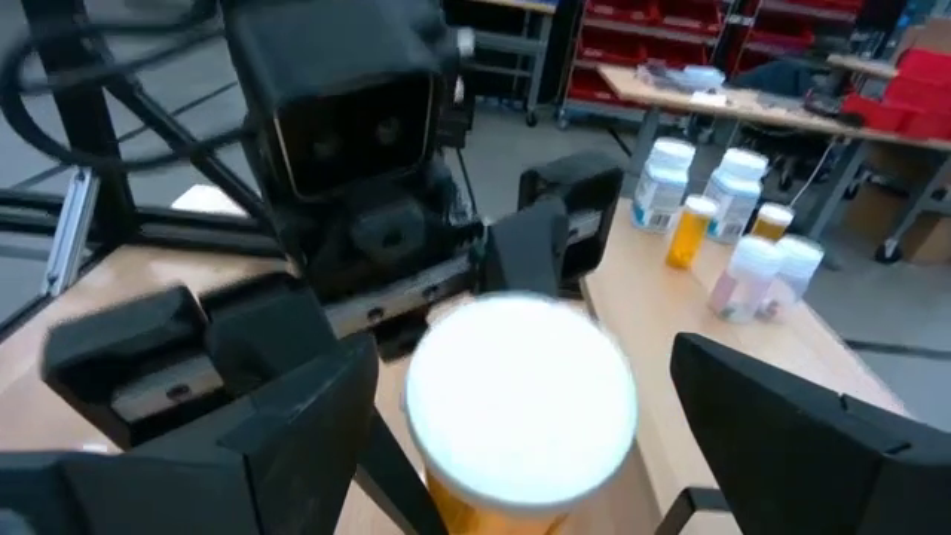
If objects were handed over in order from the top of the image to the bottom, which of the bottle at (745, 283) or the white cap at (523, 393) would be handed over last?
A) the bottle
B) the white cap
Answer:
B
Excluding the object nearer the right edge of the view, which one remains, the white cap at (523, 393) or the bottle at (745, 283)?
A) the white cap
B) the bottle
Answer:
A
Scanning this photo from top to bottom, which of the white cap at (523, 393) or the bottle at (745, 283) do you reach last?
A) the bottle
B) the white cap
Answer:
B
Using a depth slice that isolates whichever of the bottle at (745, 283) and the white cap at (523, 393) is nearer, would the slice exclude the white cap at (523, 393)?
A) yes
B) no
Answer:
B
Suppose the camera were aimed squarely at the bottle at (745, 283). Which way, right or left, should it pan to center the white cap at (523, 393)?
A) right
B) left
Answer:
B
